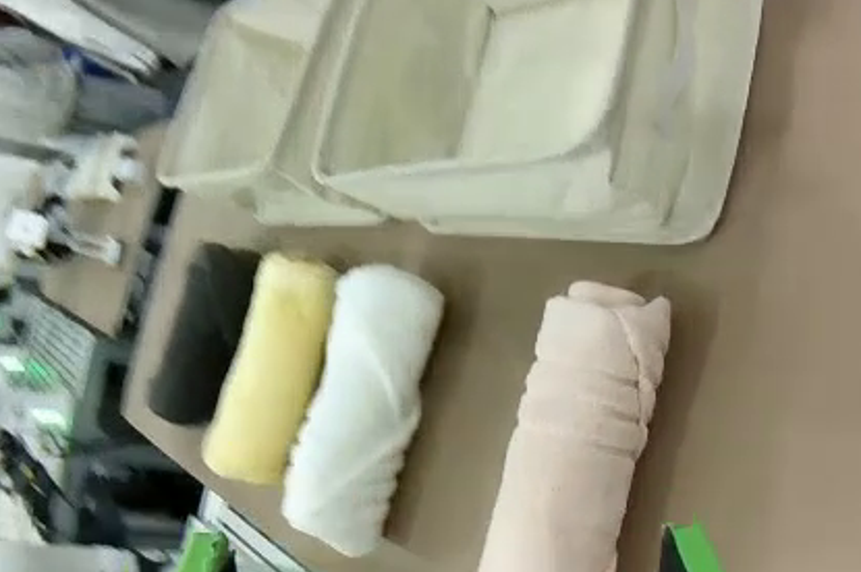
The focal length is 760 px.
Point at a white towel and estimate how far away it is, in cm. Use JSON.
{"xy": [362, 423], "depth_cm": 53.9}
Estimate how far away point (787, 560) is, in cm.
36.0
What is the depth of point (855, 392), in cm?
35.3
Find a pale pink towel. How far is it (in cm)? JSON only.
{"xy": [588, 405], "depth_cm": 39.9}
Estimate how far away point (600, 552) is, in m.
0.401
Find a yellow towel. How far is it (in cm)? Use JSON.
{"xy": [268, 388], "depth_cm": 65.8}
